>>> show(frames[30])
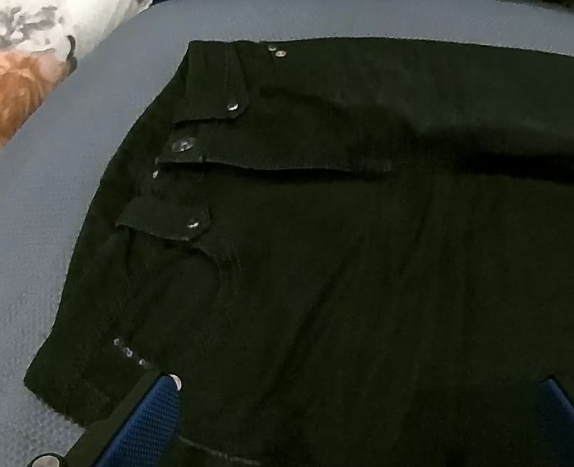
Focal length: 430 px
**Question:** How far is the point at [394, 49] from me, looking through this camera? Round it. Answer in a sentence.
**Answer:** From the viewpoint of this photo, the point at [394, 49] is 36 centimetres away.

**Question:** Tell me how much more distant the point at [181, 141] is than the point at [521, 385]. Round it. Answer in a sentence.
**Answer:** The offset in depth of the point at [181, 141] relative to the point at [521, 385] is 13 centimetres.

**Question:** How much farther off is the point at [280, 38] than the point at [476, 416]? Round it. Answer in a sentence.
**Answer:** Along the optical axis, the point at [280, 38] is offset behind the point at [476, 416] by 25 centimetres.

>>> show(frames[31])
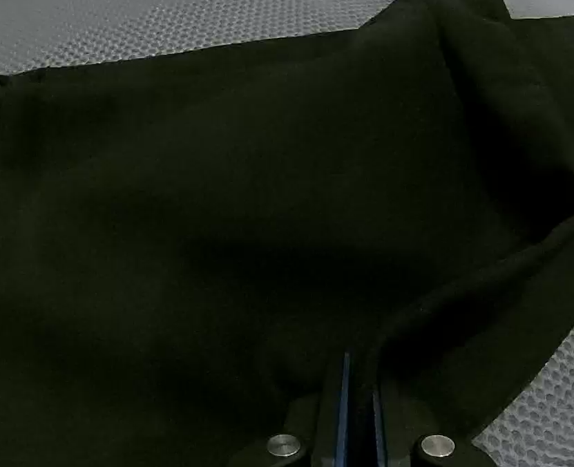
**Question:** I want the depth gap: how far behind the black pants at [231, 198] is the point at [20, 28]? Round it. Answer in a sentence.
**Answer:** The camera's distance to the point at [20, 28] is greater than its distance to the black pants at [231, 198] by 7 centimetres.

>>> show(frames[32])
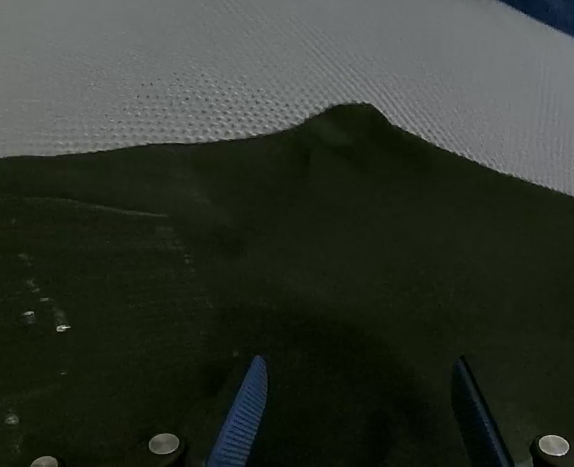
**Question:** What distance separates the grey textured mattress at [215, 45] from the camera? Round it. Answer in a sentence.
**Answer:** Measured from the camera, the grey textured mattress at [215, 45] is 26 centimetres away.

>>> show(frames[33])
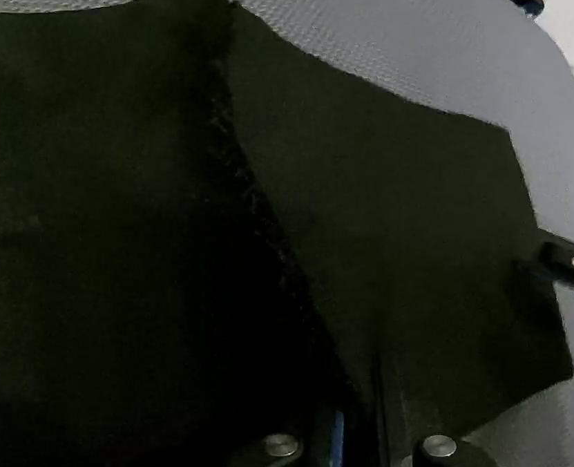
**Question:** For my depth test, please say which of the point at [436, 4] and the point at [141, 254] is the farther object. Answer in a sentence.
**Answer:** As for the point at [436, 4] and the point at [141, 254], the farther away is the point at [436, 4].

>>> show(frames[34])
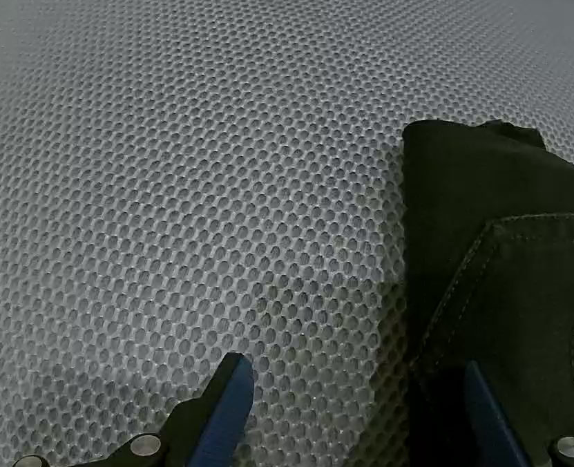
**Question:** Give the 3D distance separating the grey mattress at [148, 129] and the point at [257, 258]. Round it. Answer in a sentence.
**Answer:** Measured point to point, the grey mattress at [148, 129] and the point at [257, 258] are 8 centimetres apart.

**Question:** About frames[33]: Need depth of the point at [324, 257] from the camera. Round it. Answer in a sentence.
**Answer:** The point at [324, 257] is at a depth of 18 centimetres.

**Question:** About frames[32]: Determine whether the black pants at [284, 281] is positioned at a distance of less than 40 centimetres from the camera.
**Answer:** Yes.

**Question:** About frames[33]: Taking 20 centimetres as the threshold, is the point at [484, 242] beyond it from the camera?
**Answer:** Yes.

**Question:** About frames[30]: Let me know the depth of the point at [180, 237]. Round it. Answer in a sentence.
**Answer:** The camera is separated from the point at [180, 237] by 24 centimetres.

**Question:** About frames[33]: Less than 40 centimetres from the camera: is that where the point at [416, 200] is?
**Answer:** Yes.

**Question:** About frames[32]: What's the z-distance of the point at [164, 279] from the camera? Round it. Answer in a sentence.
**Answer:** From the lens, the point at [164, 279] is about 16 centimetres away.

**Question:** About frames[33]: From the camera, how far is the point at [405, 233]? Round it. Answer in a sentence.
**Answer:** The range from the camera to the point at [405, 233] is 22 centimetres.

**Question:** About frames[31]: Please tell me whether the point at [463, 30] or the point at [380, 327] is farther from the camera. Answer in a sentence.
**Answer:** Of the point at [463, 30] and the point at [380, 327], the one with the larger depth is the point at [463, 30].

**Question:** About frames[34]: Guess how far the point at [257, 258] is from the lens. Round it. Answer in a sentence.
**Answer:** The range from the camera to the point at [257, 258] is 16 centimetres.

